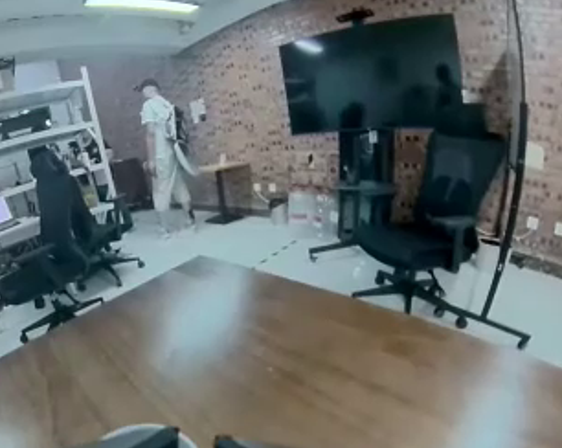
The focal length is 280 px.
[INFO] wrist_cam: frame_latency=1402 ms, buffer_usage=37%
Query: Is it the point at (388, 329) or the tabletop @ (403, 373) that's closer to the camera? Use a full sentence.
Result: Between the tabletop @ (403, 373) and the point at (388, 329), the nearer to the camera turns out to be the tabletop @ (403, 373).
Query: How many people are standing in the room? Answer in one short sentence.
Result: There is one person standing in the room.
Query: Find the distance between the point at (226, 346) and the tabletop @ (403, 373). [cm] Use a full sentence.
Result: Taking depth into account, the point at (226, 346) and the tabletop @ (403, 373) are 21.5 centimetres apart.
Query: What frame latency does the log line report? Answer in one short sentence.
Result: The reported frame latency is 1402 ms.
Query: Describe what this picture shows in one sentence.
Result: An office-like room with brick-patterned walls, a wooden table in the foreground, black chairs, a large screen on a stand, white shelves and a person in light clothing standing in the background.
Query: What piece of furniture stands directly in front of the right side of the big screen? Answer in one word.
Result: Chair
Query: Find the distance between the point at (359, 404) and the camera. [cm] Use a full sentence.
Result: The scene depth at the point at (359, 404) is 24.6 centimetres.
